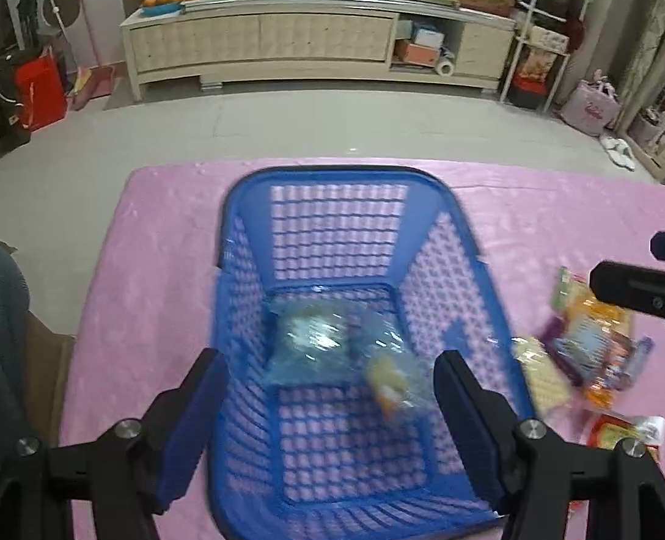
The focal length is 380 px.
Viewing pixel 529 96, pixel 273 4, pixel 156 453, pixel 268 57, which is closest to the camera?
pixel 156 453

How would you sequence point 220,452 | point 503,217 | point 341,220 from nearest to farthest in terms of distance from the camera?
point 220,452, point 341,220, point 503,217

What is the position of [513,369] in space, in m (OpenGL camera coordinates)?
(0.105, -0.059, -0.197)

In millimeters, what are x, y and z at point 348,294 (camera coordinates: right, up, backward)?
(15, -23, -358)

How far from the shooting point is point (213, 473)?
0.514ft

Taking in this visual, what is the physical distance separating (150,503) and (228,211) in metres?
0.218

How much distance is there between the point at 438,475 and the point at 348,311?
0.154 metres

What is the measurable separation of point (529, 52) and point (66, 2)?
2.145 metres

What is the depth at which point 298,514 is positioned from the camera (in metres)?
0.236

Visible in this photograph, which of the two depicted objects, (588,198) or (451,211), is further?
(588,198)

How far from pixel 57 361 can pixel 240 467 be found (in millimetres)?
625

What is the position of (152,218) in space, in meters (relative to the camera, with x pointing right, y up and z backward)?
(-0.211, 0.059, -0.404)

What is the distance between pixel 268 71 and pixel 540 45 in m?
1.204

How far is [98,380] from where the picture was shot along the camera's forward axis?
28.7cm

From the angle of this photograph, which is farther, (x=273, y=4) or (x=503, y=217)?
(x=273, y=4)

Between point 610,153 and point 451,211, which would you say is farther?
point 610,153

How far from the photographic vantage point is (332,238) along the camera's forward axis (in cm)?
32.4

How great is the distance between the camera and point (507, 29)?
126.4cm

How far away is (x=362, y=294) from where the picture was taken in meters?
0.359

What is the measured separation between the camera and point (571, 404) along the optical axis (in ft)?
0.994

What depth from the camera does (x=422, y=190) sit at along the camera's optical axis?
0.938ft

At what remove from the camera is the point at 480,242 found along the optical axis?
418 mm

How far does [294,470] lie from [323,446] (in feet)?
0.102
